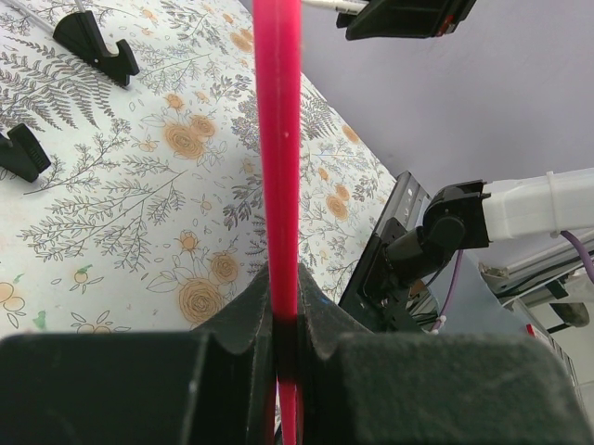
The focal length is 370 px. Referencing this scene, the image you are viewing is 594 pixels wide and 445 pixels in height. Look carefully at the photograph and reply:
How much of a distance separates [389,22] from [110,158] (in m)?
0.257

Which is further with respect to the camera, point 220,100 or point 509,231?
point 220,100

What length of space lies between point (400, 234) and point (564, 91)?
1.121ft

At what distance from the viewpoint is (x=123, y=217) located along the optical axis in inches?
11.09

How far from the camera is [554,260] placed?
25.81 inches

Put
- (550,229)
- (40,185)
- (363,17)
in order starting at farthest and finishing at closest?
(550,229), (363,17), (40,185)

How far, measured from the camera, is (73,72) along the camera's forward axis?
0.323 meters

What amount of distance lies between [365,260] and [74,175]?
335mm

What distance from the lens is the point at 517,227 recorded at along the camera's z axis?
1.264ft

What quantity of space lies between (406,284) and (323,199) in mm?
153

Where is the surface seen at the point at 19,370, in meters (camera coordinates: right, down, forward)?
(-0.024, 0.013, 0.031)

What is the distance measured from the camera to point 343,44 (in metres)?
0.664

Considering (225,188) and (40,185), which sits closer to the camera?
(40,185)

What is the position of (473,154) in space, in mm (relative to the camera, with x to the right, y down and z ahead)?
(336, -131, 660)

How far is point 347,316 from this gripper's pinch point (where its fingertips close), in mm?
61

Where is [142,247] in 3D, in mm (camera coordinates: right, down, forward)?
(-113, 16, 279)

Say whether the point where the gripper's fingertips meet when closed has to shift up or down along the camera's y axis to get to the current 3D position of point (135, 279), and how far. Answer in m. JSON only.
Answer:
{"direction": "down", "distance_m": 0.021}

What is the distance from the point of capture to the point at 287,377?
10.7cm

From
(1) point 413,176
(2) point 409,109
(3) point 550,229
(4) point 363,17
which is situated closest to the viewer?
(4) point 363,17

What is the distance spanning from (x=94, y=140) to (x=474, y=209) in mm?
377

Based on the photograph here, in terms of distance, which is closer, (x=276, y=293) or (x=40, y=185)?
(x=276, y=293)

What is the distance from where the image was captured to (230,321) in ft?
0.285

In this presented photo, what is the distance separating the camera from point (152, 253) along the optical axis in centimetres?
28.2

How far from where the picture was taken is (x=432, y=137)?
0.675 meters

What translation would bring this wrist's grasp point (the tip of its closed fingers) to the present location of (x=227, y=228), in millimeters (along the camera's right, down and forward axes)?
(-57, -16, 196)

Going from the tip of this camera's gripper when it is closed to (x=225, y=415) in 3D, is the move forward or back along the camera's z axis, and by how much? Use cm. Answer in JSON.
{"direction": "back", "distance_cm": 9.9}

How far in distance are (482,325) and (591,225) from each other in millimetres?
300
